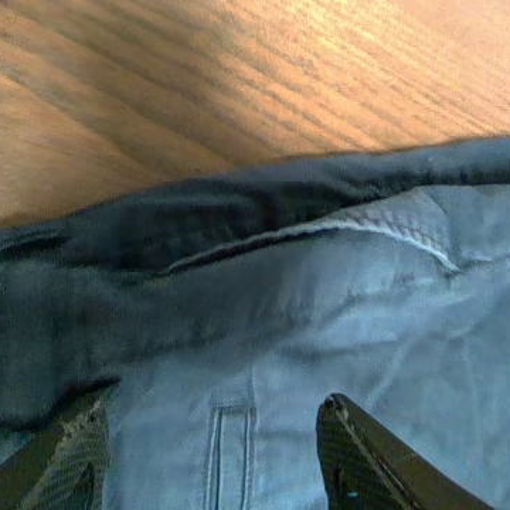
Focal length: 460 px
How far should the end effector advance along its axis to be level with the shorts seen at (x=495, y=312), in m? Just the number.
0.153
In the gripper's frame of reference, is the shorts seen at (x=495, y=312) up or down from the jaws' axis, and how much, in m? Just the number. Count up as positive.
-0.073
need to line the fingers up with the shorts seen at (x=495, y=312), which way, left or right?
right
